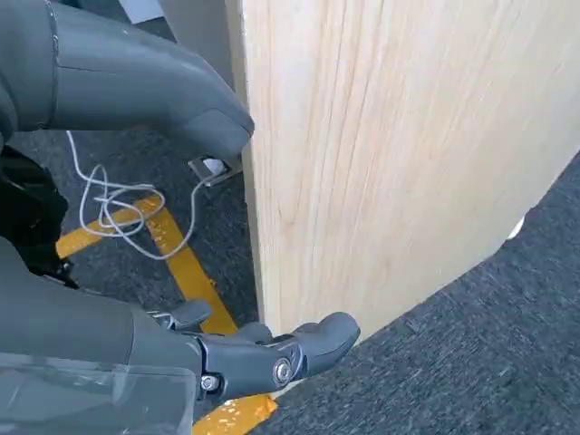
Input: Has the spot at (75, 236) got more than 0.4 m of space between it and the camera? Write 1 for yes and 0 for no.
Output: 1
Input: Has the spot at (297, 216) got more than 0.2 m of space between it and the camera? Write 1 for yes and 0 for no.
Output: 1
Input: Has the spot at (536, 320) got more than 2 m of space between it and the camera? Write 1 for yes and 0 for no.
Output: 0
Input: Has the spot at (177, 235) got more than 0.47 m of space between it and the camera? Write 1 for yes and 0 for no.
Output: 1
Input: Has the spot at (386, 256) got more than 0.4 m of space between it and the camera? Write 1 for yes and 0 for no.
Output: 1
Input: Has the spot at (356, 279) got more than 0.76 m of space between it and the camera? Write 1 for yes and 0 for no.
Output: 0
